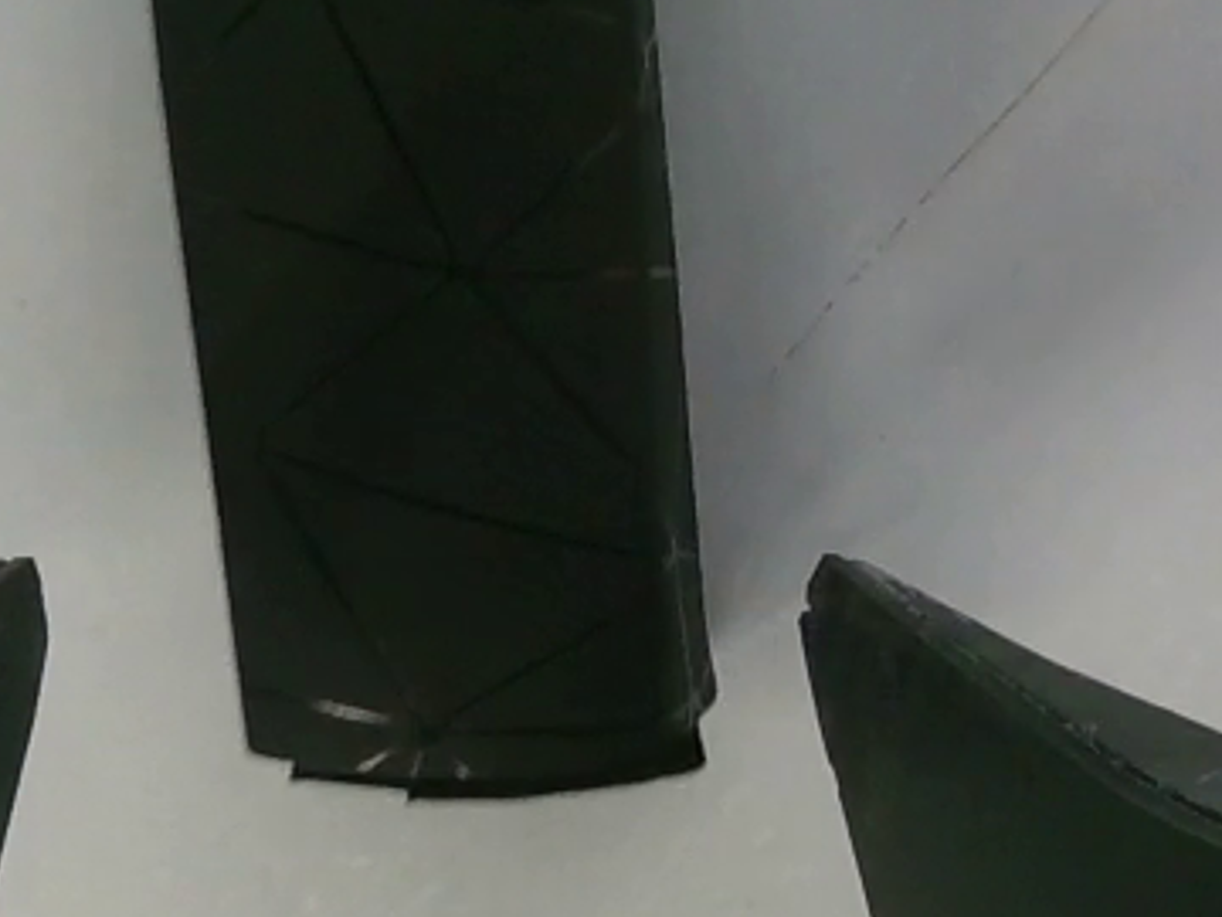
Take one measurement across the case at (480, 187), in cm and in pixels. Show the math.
Actual size ≈ 5.5 cm
Edges: (178, 215), (665, 170)
Size in the image = √((665 - 178)² + (215 - 170)²) = 489 px
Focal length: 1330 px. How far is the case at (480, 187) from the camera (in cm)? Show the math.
Distance = focal length · actual size / size in the image = 1330 · 5.5 / 489 = 15.0 cm
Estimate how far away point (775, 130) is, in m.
0.17
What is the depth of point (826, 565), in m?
0.14
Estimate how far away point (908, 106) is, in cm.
16.9
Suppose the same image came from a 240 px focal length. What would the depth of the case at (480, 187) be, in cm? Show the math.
Distance = focal length · actual size / size in the image = 240 · 5.5 / 489 = 2.7 cm
